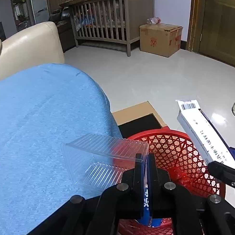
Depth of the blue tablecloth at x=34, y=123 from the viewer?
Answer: 316 millimeters
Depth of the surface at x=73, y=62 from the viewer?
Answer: 2010 millimeters
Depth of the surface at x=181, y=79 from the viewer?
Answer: 1372 millimeters
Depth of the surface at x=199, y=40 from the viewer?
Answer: 1661 millimeters
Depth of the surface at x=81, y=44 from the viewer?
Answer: 2496 millimeters
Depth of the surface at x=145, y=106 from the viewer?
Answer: 542 millimeters
